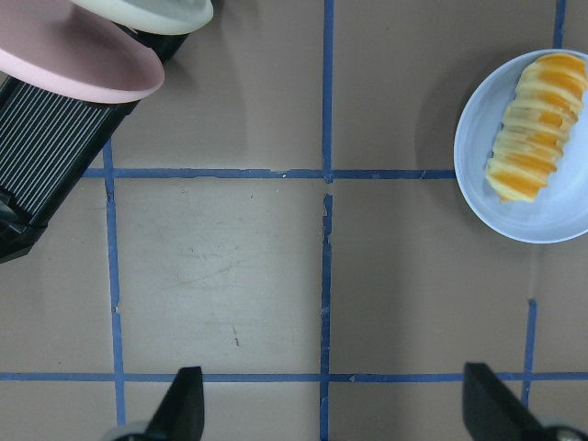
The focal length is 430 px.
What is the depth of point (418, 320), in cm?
49.6
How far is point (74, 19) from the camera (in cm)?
38.3
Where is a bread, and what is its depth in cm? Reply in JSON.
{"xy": [539, 117], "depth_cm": 41.9}
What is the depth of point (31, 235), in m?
0.46
